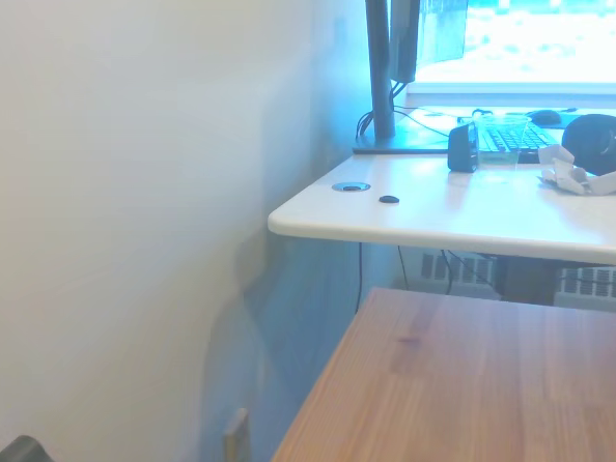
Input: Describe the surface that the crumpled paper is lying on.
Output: a white desktop
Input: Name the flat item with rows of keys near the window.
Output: a keyboard
Input: how far away is the white desk @ (445, 209) from the camera in this shot
Measure in centimetres. Roughly is fine.
Output: The depth is 92 centimeters.
Input: What is the distance between the spot at pixel (459, 329) and the white desk @ (445, 209), measured point to point in centimetres? Roughly is fine.
Output: 35 centimeters
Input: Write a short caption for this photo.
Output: Wooden tabletop beside a desk near a bright window
